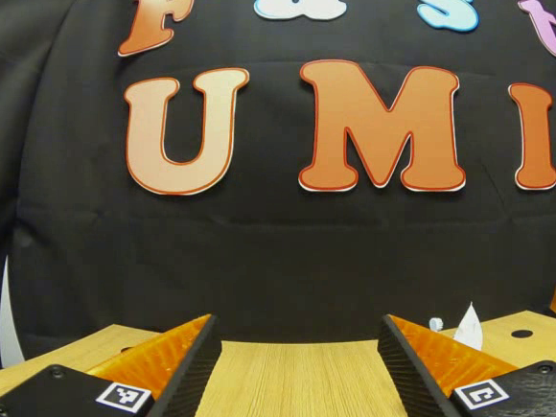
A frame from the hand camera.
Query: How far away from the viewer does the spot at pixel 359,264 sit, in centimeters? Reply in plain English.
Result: The depth of the spot at pixel 359,264 is 64.9 cm.
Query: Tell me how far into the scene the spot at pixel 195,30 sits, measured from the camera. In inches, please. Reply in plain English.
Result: From the lens, the spot at pixel 195,30 is about 25.3 in away.
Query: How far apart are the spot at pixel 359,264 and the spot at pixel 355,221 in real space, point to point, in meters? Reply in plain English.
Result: Taking depth into account, the spot at pixel 359,264 and the spot at pixel 355,221 are 0.108 m apart.
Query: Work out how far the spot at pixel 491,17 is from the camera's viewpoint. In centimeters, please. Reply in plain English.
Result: The camera is separated from the spot at pixel 491,17 by 55.4 cm.
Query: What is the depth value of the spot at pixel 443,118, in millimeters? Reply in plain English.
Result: From the viewpoint of this photo, the spot at pixel 443,118 is 597 mm away.
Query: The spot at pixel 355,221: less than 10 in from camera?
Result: no
